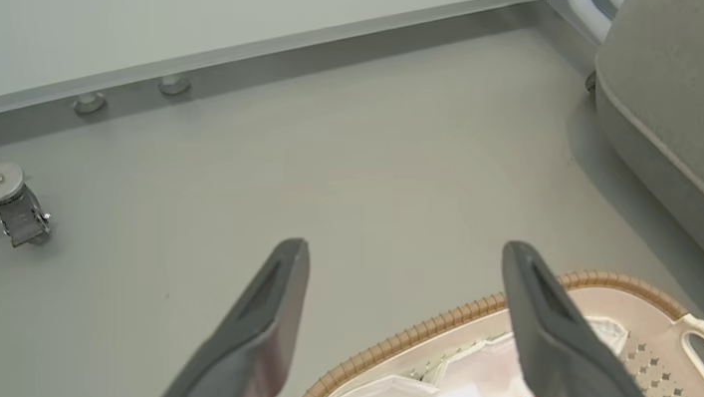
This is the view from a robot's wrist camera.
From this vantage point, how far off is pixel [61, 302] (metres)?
Depth: 0.463 m.
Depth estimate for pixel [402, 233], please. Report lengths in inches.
Looks like 20.0 in.
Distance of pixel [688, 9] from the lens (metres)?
It's roughly 0.388 m from the lens.
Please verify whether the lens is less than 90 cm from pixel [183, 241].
yes
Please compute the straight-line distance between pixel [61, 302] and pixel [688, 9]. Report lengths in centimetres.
Around 60.9 cm.
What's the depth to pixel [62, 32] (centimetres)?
That's 49.6 cm.
